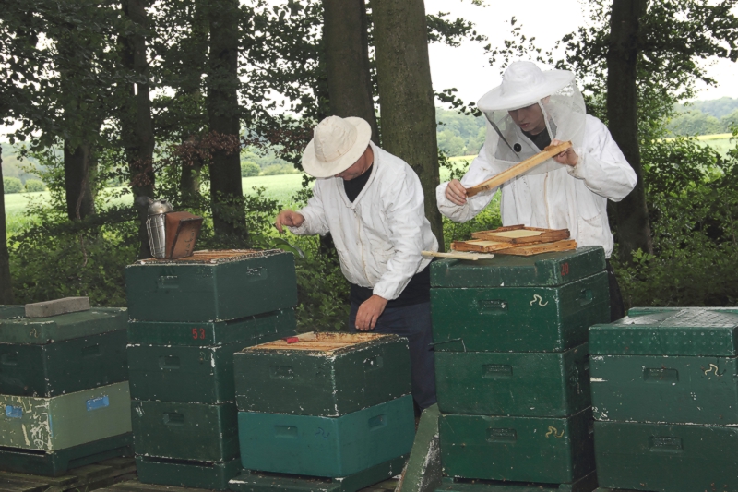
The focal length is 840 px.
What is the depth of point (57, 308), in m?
4.578
